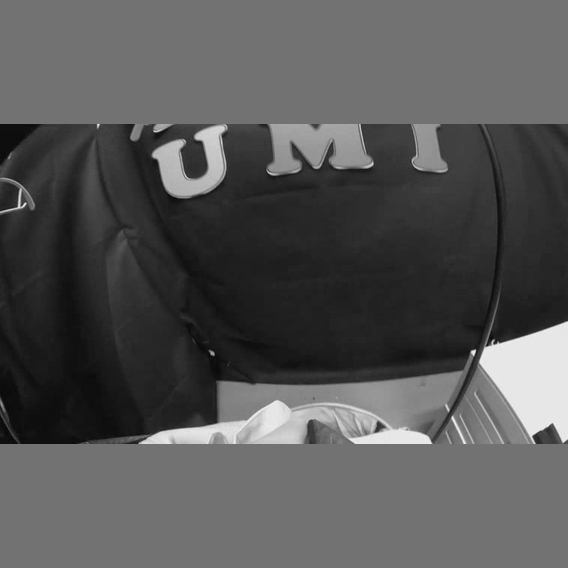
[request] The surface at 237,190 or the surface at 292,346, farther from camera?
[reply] The surface at 292,346
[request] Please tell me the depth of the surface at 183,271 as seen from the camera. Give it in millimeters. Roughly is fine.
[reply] About 999 millimeters
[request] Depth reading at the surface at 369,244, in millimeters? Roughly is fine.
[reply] About 814 millimeters
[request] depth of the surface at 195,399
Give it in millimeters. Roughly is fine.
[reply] About 969 millimeters
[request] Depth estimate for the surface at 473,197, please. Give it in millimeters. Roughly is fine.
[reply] About 694 millimeters
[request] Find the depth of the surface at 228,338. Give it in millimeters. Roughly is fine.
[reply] About 1086 millimeters
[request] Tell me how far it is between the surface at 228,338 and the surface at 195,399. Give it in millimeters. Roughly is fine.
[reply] About 383 millimeters
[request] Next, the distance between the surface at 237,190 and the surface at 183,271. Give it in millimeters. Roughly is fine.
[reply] About 462 millimeters
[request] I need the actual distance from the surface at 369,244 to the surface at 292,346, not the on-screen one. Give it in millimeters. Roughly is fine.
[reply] About 596 millimeters
